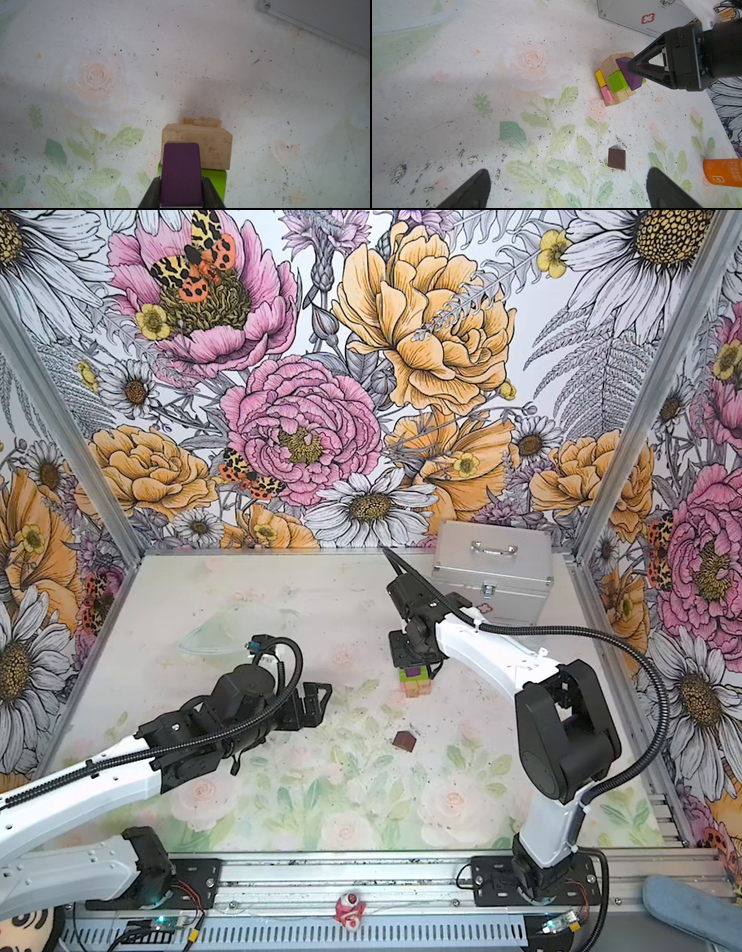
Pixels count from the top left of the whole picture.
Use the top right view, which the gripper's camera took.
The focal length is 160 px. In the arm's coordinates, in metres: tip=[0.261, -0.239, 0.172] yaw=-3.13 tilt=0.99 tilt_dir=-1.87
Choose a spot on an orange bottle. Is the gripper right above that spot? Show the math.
Orange bottle: at (741, 173)
Going straight down, the gripper lands at: (519, 175)
Error right in the picture ≈ 0.429 m
Error up in the picture ≈ -0.003 m
Picture right, in the arm's axes = (cos(yaw), sin(yaw)) = (cos(-3.13), sin(-3.13)) = (-1.000, -0.012)
Picture up, in the arm's axes = (-sin(yaw), cos(yaw)) = (0.012, -1.000)
Move = error right * picture right + error up * picture up = 0.429 * (-1.000, -0.012) + (-0.003) * (0.012, -1.000) = (-0.429, -0.002) m
New position = tip + move = (0.261, -0.239) + (-0.429, -0.002) = (-0.168, -0.241) m
Length of the move = sqrt((-0.429)^2 + (-0.002)^2) = 0.429 m
Lined up (within 0.02 m)? 0.429 >= 0.02, so no
